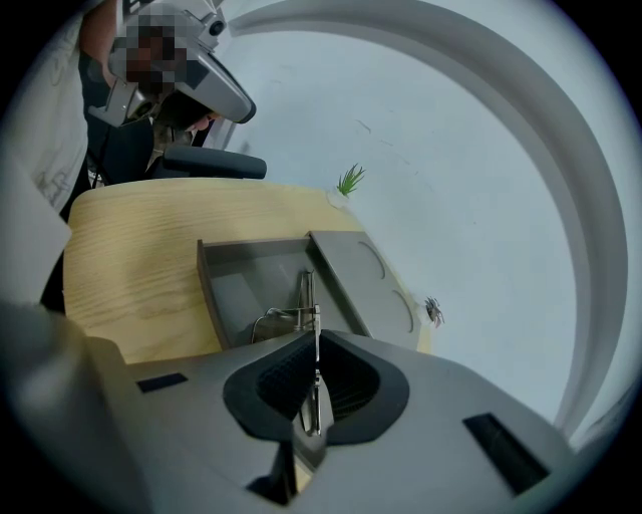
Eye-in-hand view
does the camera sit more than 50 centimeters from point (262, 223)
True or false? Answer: false
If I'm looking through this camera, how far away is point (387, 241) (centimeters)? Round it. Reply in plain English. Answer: Depth: 48 centimeters.
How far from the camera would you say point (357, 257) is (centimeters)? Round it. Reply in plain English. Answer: It's roughly 24 centimeters from the lens.
